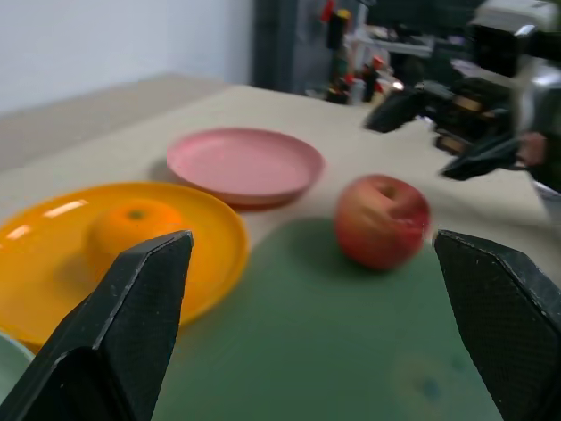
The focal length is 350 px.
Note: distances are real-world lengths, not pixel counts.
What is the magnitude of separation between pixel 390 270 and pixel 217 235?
15.2 centimetres

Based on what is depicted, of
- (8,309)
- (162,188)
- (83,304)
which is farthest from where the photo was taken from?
(162,188)

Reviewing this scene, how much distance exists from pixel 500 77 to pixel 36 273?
0.38 metres

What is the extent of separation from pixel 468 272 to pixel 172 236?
0.243ft

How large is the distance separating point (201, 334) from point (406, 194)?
183 mm

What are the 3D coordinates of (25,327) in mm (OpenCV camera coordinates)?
(-160, 74, 218)

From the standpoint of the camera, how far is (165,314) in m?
0.08

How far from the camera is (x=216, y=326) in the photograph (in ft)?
0.76

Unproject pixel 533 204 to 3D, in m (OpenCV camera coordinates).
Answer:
(0.312, -0.007, 0.429)

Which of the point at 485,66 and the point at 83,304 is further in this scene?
the point at 485,66

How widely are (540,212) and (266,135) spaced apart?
360 mm

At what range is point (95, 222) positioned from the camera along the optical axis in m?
0.24

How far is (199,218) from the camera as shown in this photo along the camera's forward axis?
1.095 feet

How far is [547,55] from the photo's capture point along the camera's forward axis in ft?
0.81

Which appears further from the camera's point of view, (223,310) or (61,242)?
(61,242)

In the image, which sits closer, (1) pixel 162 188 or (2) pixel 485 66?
(2) pixel 485 66

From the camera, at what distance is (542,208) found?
423 millimetres

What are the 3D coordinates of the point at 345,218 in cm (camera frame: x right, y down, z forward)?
(5.0, 0.6, 27.2)

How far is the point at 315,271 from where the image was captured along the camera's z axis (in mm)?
289

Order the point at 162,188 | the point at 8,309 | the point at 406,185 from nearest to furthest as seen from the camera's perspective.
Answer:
the point at 8,309 → the point at 406,185 → the point at 162,188

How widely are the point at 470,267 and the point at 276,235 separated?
251 mm

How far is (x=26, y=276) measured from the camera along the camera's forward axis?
0.26 metres

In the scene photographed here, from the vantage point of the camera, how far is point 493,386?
74mm
